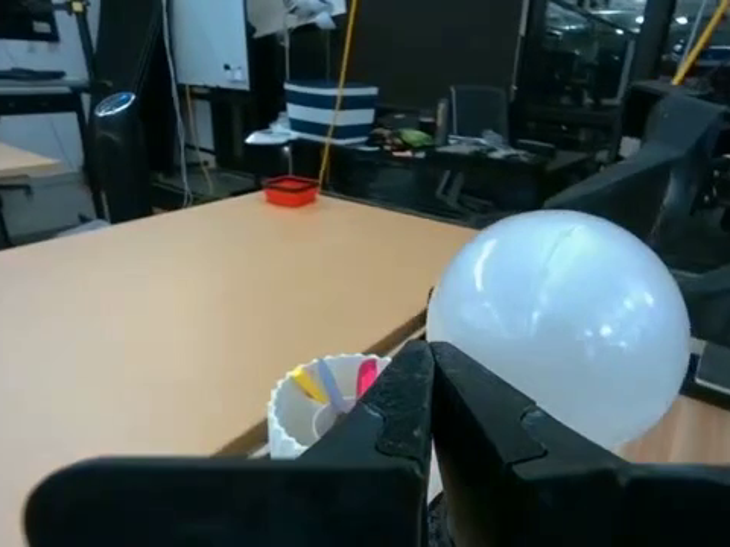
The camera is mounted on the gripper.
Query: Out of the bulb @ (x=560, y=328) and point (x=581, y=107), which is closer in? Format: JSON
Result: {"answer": "bulb @ (x=560, y=328)"}
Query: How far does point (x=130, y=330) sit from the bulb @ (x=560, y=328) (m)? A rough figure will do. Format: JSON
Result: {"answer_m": 0.7}
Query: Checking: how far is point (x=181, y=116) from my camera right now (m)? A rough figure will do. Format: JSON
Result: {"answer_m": 3.4}
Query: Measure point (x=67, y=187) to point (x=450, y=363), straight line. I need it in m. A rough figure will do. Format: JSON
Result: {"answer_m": 3.9}
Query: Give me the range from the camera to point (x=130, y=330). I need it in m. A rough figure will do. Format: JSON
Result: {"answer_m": 0.7}
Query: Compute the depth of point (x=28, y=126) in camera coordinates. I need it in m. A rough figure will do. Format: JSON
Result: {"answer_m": 2.8}
